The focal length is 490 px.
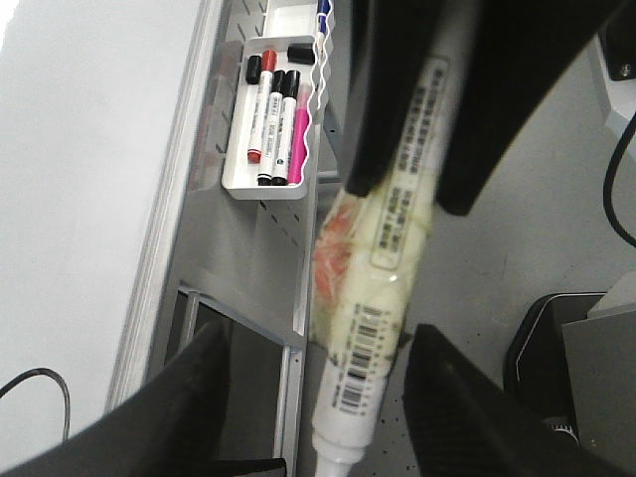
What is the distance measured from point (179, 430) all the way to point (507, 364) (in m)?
0.984

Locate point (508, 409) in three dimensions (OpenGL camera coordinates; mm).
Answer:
(30, -31, -80)

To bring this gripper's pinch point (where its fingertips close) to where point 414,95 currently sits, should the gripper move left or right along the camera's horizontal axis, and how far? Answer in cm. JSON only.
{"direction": "right", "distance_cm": 1.8}

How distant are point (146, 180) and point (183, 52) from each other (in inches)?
4.36

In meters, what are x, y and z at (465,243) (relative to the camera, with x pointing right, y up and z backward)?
(0.333, -0.057, -1.112)

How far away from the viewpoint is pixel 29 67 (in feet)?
0.942

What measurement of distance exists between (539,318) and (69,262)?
0.836 metres

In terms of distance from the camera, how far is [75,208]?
11.28 inches

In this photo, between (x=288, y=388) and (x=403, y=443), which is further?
(x=403, y=443)

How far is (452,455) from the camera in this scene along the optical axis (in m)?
0.088

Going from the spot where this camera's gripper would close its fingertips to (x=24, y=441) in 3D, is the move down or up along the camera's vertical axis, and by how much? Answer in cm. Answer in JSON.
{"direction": "down", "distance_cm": 7.7}

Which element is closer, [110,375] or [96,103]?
[110,375]

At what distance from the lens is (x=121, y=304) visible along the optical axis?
0.291 metres

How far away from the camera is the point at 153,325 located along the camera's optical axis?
0.297 meters

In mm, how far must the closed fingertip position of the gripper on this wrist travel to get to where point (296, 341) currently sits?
573

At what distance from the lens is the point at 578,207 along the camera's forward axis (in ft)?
3.556

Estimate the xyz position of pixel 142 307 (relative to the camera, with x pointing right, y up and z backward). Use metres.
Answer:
(-0.106, -0.054, -0.297)

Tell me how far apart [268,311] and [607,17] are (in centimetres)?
52.7

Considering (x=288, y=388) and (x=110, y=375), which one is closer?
(x=110, y=375)

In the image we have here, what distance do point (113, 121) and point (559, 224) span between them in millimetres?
1010

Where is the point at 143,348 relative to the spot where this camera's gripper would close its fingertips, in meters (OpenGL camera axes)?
(-0.103, -0.043, -0.174)

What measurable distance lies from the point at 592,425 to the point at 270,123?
0.643m

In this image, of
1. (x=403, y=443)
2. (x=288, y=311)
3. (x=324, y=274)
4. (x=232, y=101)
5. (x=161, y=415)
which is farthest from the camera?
(x=403, y=443)

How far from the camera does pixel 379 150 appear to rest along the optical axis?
0.307ft

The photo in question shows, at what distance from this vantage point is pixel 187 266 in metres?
0.400

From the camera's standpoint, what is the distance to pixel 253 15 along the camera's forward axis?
0.594m

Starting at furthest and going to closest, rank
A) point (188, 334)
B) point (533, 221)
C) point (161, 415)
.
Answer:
point (533, 221) → point (188, 334) → point (161, 415)
